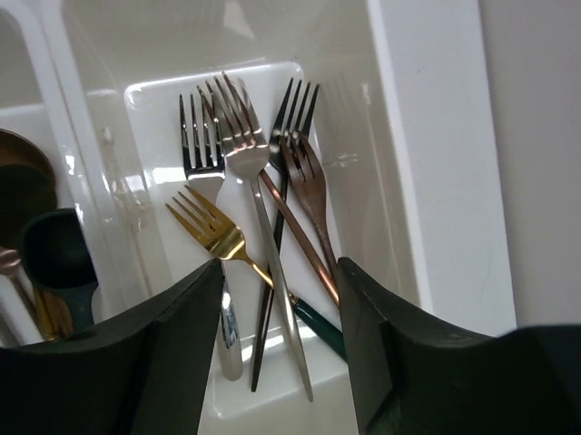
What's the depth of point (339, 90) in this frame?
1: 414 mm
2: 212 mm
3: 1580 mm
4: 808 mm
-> 2
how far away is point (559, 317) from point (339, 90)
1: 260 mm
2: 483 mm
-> 1
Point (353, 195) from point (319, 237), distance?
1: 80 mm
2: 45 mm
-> 2
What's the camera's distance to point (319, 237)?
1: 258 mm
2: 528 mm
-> 1
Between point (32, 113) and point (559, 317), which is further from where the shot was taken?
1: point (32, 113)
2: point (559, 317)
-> 2
